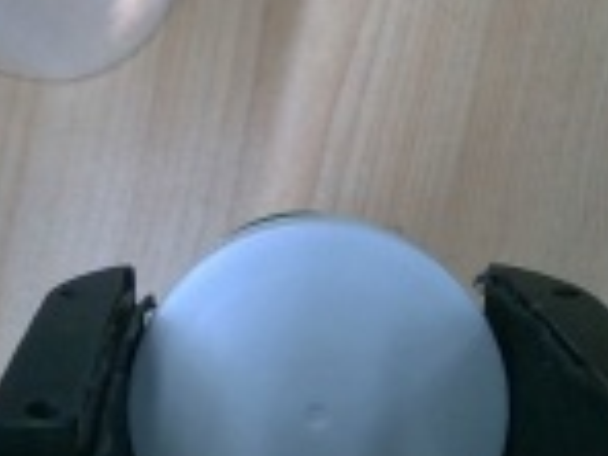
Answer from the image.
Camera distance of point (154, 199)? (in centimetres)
20.1 centimetres

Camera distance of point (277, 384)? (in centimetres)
8.1 centimetres

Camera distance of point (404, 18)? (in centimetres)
20.1 centimetres

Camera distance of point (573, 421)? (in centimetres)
7.6 centimetres

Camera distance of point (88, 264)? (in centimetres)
20.0 centimetres

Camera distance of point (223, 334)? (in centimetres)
8.1 centimetres

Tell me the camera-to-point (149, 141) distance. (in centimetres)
20.1 centimetres

